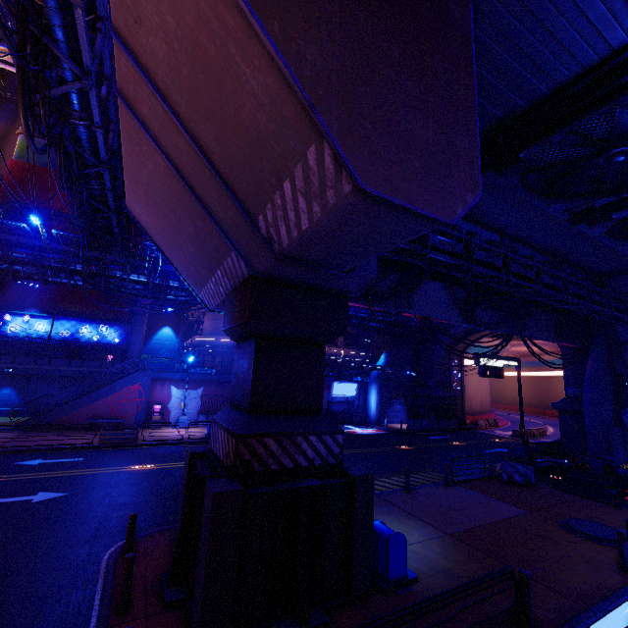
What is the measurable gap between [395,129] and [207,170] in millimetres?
3778

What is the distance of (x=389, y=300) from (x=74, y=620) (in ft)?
45.7

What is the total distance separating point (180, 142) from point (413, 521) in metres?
13.8

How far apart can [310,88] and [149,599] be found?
10206 mm

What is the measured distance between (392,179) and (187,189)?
5.24 metres

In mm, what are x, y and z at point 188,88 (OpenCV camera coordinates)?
(-2039, -3670, 5117)

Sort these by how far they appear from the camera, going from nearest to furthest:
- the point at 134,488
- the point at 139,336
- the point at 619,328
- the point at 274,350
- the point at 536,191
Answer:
1. the point at 274,350
2. the point at 536,191
3. the point at 134,488
4. the point at 619,328
5. the point at 139,336

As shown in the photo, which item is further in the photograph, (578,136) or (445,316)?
(445,316)

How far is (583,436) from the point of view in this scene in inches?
946

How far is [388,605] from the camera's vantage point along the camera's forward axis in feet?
23.4

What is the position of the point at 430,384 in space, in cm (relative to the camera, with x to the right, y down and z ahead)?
(1398, 843, 3775)

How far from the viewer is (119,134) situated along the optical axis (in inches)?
680

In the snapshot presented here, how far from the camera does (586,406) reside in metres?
22.2

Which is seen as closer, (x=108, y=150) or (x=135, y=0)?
(x=135, y=0)

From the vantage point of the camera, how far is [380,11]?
4.61m

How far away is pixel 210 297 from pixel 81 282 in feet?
54.3

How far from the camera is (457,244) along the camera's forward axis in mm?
11953

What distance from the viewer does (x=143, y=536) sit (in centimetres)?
951

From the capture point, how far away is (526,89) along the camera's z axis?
27.0 ft

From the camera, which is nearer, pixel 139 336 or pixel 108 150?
pixel 108 150

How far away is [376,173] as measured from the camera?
4.09m

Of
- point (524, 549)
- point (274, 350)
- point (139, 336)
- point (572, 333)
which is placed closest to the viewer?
point (274, 350)

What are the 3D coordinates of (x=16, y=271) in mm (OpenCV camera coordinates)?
(-19443, -2787, 20500)
